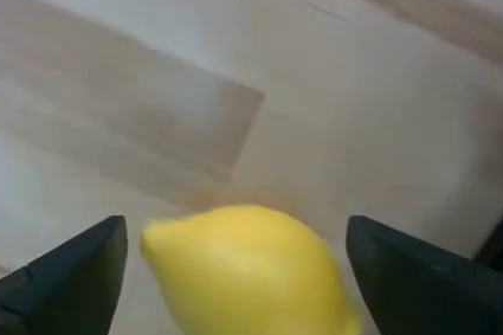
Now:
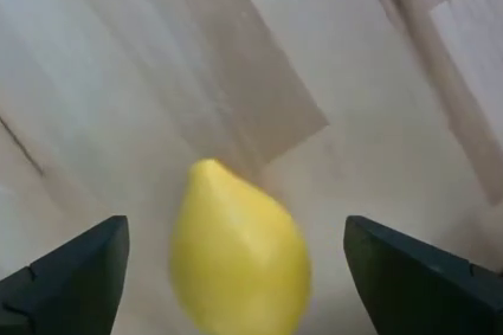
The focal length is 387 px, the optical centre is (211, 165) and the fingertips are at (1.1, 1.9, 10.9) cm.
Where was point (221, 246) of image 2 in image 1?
[223, 292]
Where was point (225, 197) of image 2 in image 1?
[199, 234]
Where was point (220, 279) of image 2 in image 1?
[232, 320]
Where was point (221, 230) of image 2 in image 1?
[217, 274]
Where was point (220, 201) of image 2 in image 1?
[198, 241]
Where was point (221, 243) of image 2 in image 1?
[223, 289]
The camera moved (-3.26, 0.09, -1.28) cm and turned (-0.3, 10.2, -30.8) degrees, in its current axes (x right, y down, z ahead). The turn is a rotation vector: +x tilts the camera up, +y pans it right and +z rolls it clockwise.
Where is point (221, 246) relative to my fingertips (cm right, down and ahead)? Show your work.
In image 1: (223, 292)
Lens distortion: small
Corrected for the turn = (223, 292) rotated by (0.3, -10.2, 30.8) degrees = (89, 263)
Shift in x = 89 - 221 = -132 px
Pixels from centre = 89 - 211 = -122 px
Depth = (focal length * move right - pixels from centre * move ahead) / shift = (387 * (-3.26) - (-122) * (-1.28)) / (-132) = (-1261.62 - 156.16) / (-132) = -1417.78 / (-132) = 10.7 cm
Right of the camera = (x - centre x) * depth / focal length = (221 - 211) * 10.7 / 387 = 0.3 cm
Down from the camera = (y - centre y) * depth / focal length = (246 - 165) * 10.7 / 387 = 2.2 cm
From the fingertips = (right, down, depth) - fingertips = (0.3, 2.2, 10.7) - (1.1, 1.9, 10.9) = (-0.8, 0.3, -0.2) cm
Between the fingers? yes
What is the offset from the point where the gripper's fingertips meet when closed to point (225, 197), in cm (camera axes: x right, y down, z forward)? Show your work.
In image 1: (199, 234)
Lens distortion: small
Corrected for the turn = (199, 234) rotated by (0.3, -10.2, 30.8) degrees = (98, 199)
Shift in x = 98 - 225 = -127 px
Pixels from centre = 98 - 211 = -113 px
Depth = (focal length * move right - pixels from centre * move ahead) / shift = (387 * (-3.26) - (-113) * (-1.28)) / (-127) = (-1261.62 - 144.64) / (-127) = -1406.26 / (-127) = 11.1 cm
Right of the camera = (x - centre x) * depth / focal length = (225 - 211) * 11.1 / 387 = 0.4 cm
Down from the camera = (y - centre y) * depth / focal length = (197 - 165) * 11.1 / 387 = 0.9 cm
From the fingertips = (right, down, depth) - fingertips = (0.4, 0.9, 11.1) - (1.1, 1.9, 10.9) = (-0.7, -1.0, 0.2) cm
Between the fingers? yes
